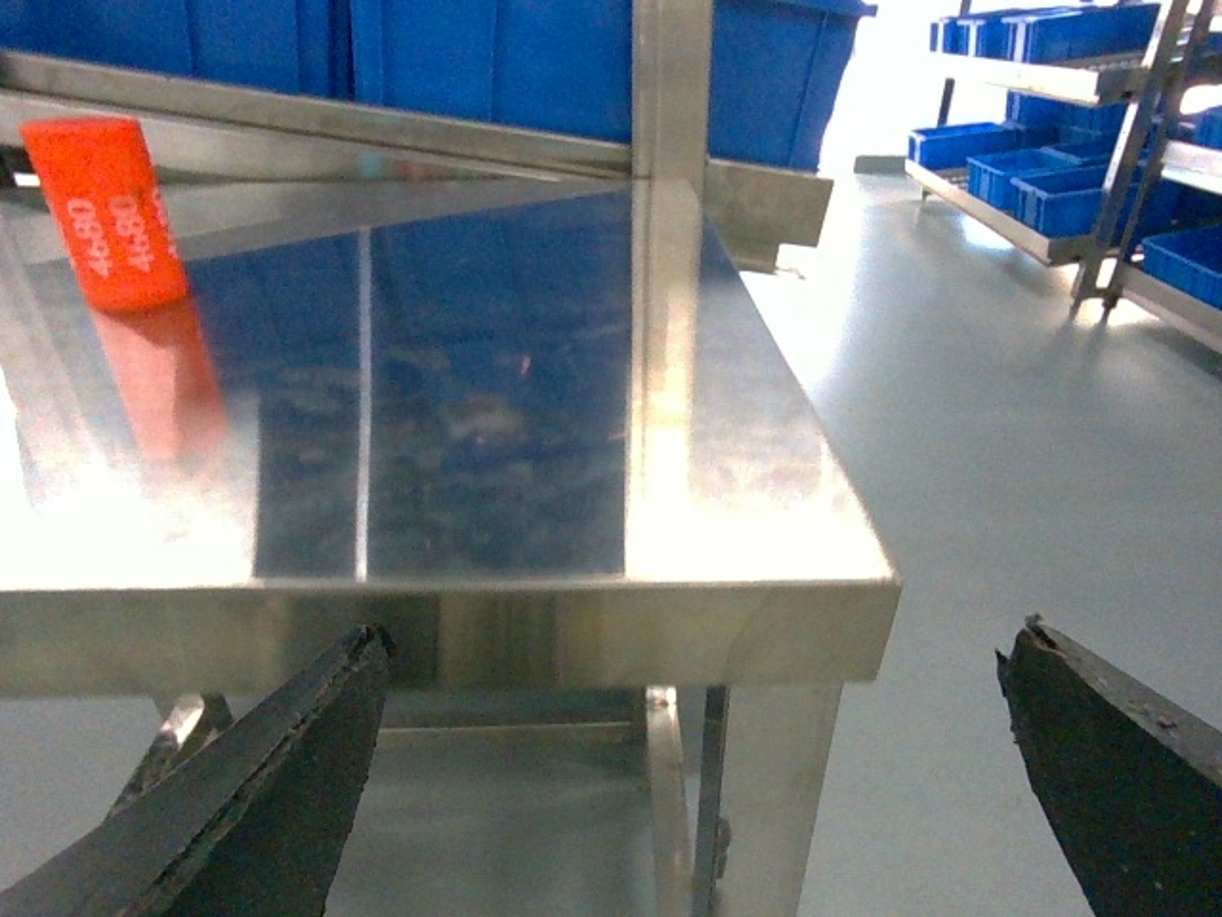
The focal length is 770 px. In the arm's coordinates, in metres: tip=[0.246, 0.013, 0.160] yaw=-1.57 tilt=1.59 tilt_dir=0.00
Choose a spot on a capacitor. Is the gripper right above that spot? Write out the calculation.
Capacitor: at (111, 186)
Spot straight below the gripper: (673, 890)
Gap right in the picture ≈ -0.249 m
Gap up in the picture ≈ 0.289 m
Picture right, in the arm's axes = (cos(yaw), sin(yaw)) = (cos(-1.57), sin(-1.57)) = (0.001, -1.000)
Picture up, in the arm's axes = (-sin(yaw), cos(yaw)) = (1.000, 0.001)
Move = gap right * picture right + gap up * picture up = -0.249 * (0.001, -1.000) + 0.289 * (1.000, 0.001) = (0.289, 0.249) m
Goal = tip + move = (0.246, 0.013) + (0.289, 0.249) = (0.535, 0.262) m
Distance to move = sqrt(0.289^2 + 0.249^2) = 0.381 m
Lined up (within 0.02 m)? 0.381 >= 0.02, so no
